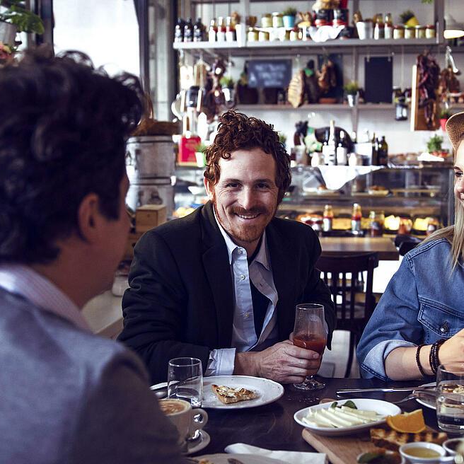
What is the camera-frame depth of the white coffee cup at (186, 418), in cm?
143.8
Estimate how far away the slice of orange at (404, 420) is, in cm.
146.5
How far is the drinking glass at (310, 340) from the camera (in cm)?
194.9
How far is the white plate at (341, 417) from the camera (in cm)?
159.9
